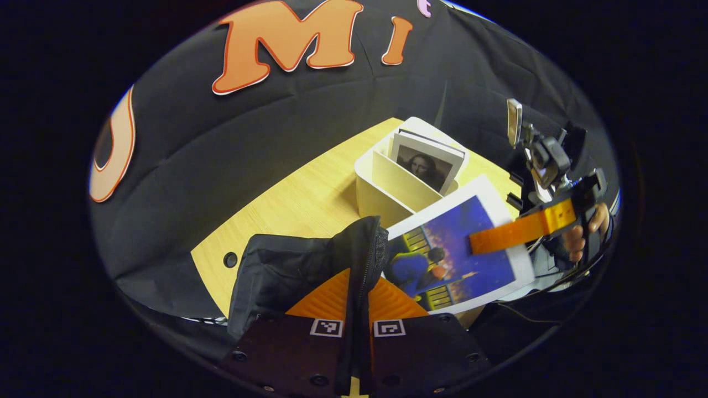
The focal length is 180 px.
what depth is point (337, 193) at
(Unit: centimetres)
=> ~57.8 cm
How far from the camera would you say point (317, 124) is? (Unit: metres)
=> ~0.524 m
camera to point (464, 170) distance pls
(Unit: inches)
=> ~25.4 in
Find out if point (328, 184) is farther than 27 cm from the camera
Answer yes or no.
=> Yes
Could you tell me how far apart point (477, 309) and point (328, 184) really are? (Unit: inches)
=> ~26.1 in
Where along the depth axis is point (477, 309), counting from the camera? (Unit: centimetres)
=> ~31.4 cm
